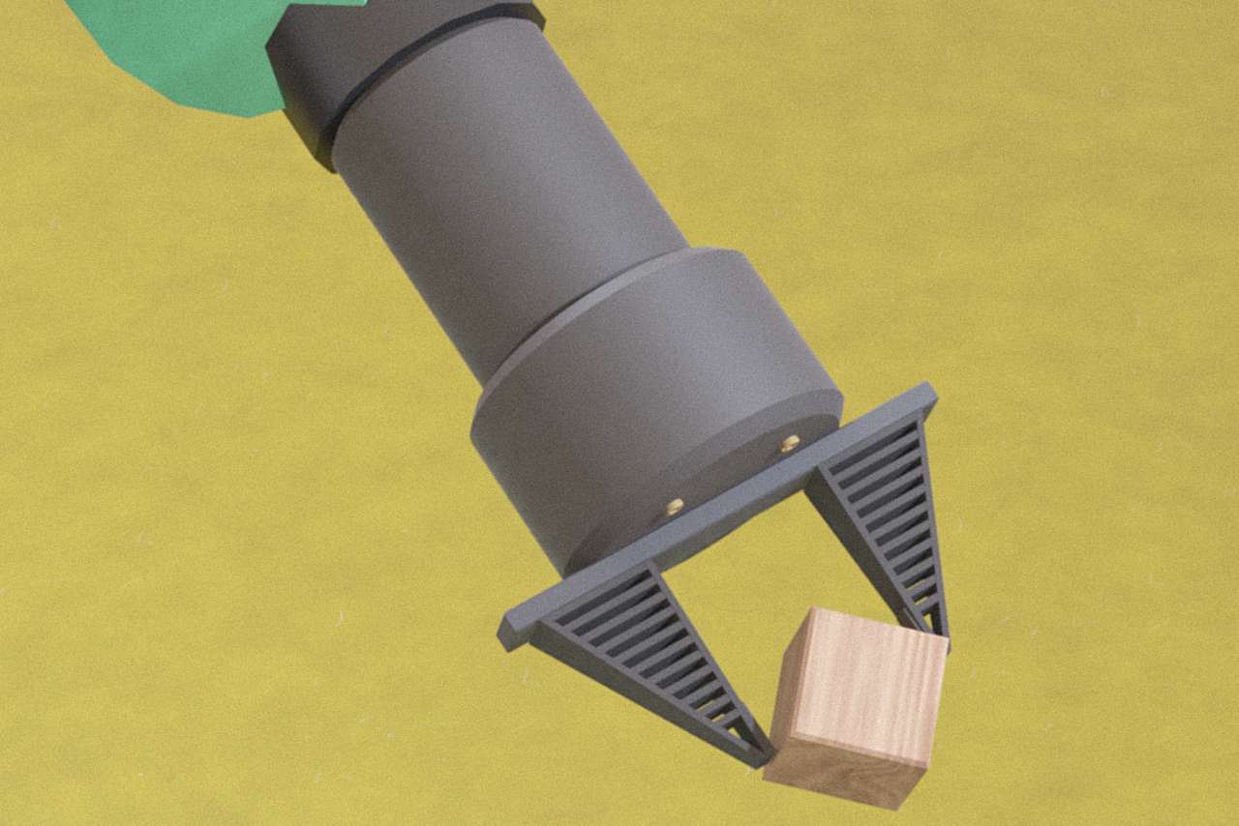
Input: Kindly provide the distance between the surface at x=522, y=787 and the cube at pixel x=856, y=709. I need it in feet. Just the number.
Output: 6.4
Input: What's the depth to the surface at x=766, y=367 in feet? Just the number.
Output: 2.9
Input: Find the depth of the cube at pixel x=856, y=709. I need it in feet. Just the number.
Output: 2.9
